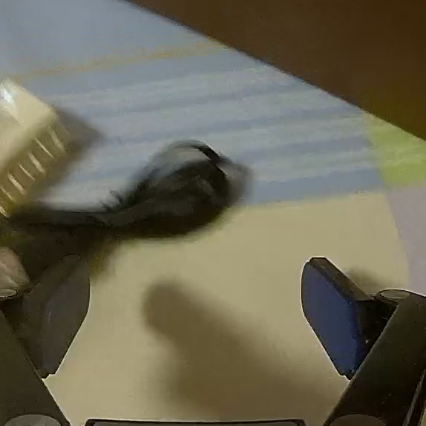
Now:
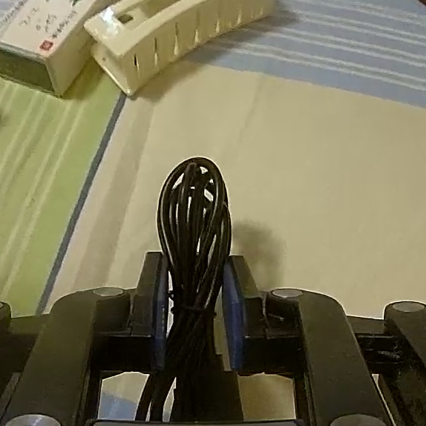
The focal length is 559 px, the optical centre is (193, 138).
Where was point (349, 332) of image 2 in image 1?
on the gripper
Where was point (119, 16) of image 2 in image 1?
out of view
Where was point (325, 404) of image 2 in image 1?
on the gripper
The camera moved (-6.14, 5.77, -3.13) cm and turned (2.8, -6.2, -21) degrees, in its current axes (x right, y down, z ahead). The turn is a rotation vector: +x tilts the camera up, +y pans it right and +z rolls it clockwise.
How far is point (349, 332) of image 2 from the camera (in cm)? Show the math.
Same point in image 1: it moves with the camera, so can't triangulate
Depth ≈ 8.1 cm
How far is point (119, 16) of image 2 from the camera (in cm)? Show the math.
Same point in image 1: out of view, so can't triangulate
Depth ≈ 23.5 cm
